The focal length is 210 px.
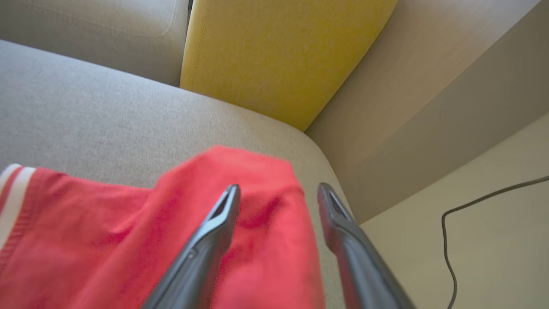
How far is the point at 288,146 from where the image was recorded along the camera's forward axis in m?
0.344

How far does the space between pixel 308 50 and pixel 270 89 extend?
95mm

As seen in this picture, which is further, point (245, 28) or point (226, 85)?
point (226, 85)

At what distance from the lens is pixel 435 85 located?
0.855ft

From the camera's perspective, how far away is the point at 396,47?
315mm

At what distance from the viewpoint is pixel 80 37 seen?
0.344m

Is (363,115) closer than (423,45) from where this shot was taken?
No

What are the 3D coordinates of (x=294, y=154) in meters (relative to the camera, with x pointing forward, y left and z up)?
(0.340, -0.030, 0.001)

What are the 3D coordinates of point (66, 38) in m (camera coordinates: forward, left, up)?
(0.336, 0.350, 0.196)

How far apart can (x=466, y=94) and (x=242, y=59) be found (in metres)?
0.320

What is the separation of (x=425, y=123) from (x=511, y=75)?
0.104m

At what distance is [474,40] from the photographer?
23.0 centimetres

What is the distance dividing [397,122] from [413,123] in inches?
0.75

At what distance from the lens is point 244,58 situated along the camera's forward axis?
0.354 m

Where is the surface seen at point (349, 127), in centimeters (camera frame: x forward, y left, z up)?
(36.9, -12.9, 4.7)

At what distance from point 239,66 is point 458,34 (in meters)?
0.306

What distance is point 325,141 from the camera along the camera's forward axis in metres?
0.415

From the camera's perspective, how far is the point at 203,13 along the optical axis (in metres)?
0.315

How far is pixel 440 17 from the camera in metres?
0.265

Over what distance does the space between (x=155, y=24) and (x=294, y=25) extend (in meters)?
0.310
